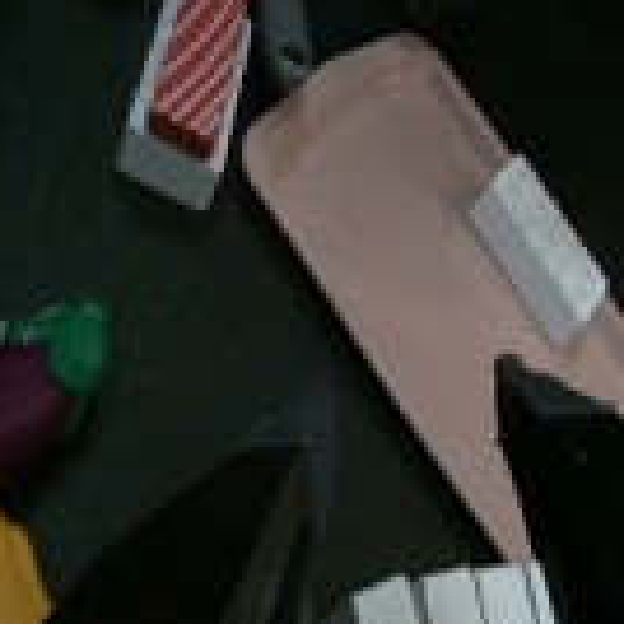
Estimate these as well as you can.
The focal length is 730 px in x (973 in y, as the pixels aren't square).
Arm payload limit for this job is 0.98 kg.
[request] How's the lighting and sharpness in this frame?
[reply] Dim and blurry
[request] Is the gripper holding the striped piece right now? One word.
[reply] No
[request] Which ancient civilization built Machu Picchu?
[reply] The Inca
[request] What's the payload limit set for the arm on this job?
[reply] 0.98 kg
[request] distance from camera to the surface at (384, 109), in cm? Tell me briefly.
[reply] Close to 36.8 cm.
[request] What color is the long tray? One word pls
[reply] Pink
